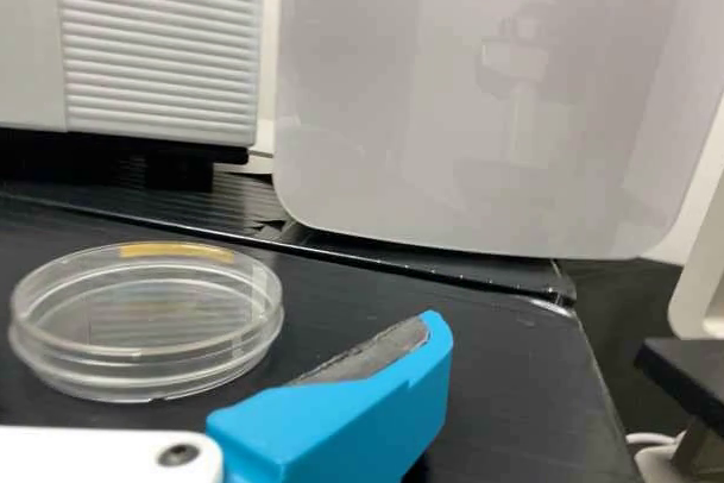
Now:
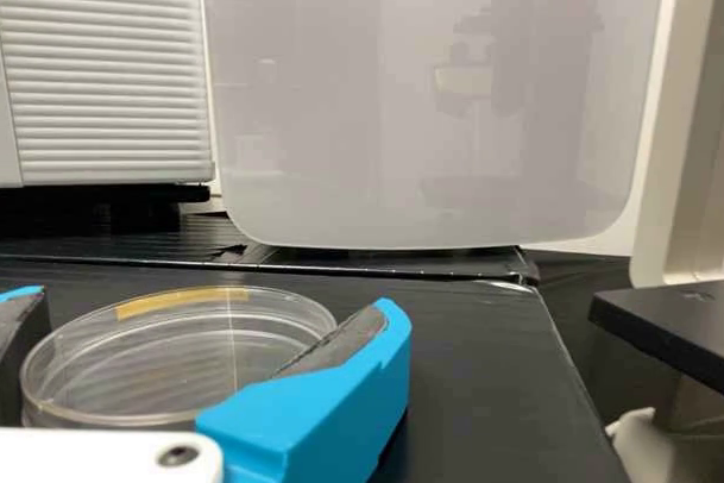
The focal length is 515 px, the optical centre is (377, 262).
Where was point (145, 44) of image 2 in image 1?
[189, 101]
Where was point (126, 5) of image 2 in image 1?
[178, 64]
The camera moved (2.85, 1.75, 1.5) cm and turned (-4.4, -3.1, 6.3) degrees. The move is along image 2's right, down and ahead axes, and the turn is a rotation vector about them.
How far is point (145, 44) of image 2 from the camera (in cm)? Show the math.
Match in image 1: (189, 101)
Lens distortion: small
Corrected for the turn = (189, 101) rotated by (4.4, 3.1, -6.3) degrees = (197, 81)
Parallax in x = 197 − 145 = 52 px
Pixels from centre = 197 − 377 = -180 px
Depth = (focal length × move right − pixels from centre × move ahead) ÷ parallax = (515 × 2.85 − (-180) × 1.5) ÷ 52 = (1467.75 − (-270)) ÷ 52 = 1737.75 ÷ 52 = 33.4 cm
